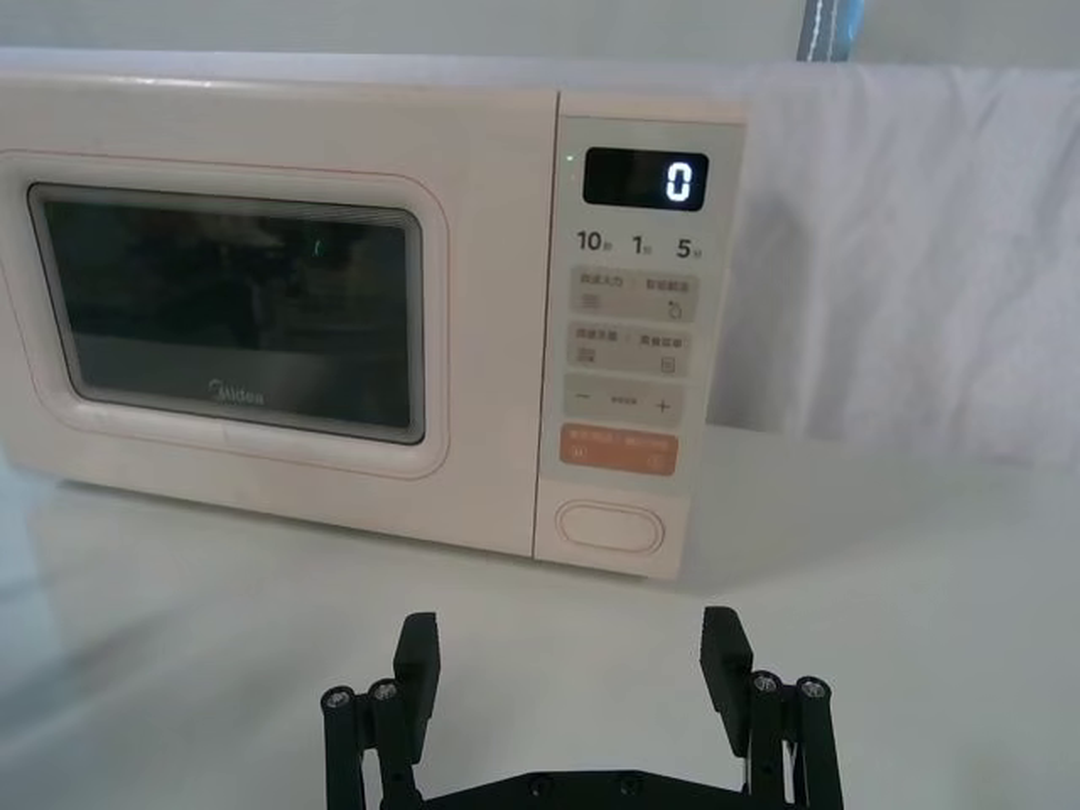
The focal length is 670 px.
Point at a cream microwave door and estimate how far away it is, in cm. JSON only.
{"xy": [230, 313], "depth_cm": 35.8}
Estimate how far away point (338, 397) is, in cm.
36.6
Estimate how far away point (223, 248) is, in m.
0.343
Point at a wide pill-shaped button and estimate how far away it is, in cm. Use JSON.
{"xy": [611, 525], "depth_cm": 35.4}
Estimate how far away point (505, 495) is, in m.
0.361
